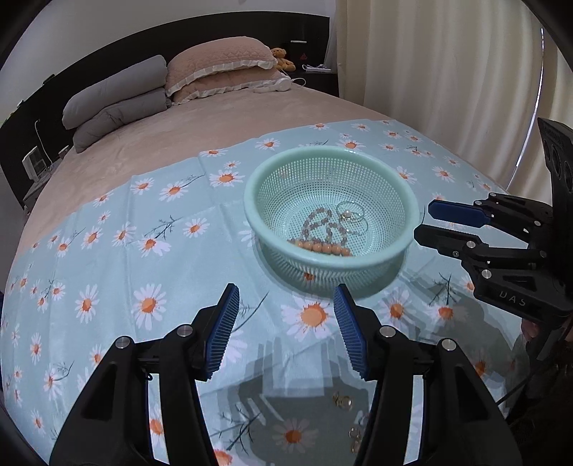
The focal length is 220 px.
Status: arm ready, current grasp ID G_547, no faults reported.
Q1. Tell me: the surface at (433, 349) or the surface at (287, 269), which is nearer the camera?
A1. surface at (433, 349)

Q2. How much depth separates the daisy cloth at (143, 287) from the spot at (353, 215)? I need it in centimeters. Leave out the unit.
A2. 8.5

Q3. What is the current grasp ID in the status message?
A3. G_547

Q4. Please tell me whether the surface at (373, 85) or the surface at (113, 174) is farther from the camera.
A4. surface at (373, 85)

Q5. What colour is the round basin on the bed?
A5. Pale mint green

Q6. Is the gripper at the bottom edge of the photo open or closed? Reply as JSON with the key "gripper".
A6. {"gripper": "open"}

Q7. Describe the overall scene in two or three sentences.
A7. A bed with pillows at its dark headboard is partly covered by a flower-patterned cloth, with a round basin holding some beaded items on top. Black gripper fingers reach in from the bottom edge, and another black gripper comes in from the right. A pale curtain hangs in the background.

